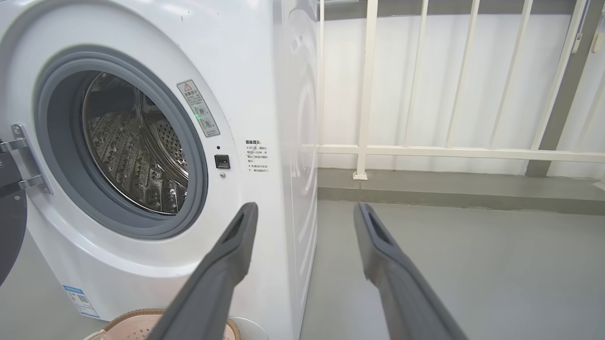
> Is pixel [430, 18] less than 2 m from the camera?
yes
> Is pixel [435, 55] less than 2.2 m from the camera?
yes
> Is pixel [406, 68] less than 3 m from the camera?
yes
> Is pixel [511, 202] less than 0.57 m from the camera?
no
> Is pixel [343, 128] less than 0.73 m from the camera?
no
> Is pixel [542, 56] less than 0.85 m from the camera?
no
